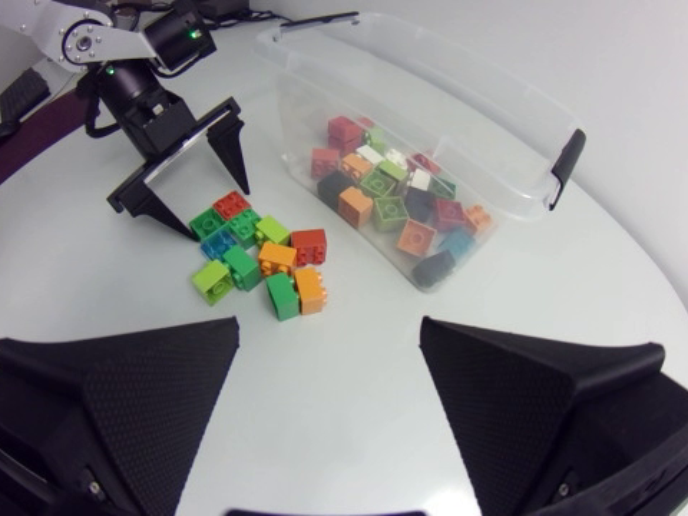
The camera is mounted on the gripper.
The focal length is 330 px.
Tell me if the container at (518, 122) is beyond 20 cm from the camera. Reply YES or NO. YES
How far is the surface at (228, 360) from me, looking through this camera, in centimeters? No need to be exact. roughly 10 cm
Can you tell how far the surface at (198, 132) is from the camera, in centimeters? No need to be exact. roughly 28 cm
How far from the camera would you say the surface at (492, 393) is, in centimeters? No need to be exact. roughly 7 cm
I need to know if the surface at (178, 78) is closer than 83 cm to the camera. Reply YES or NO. YES
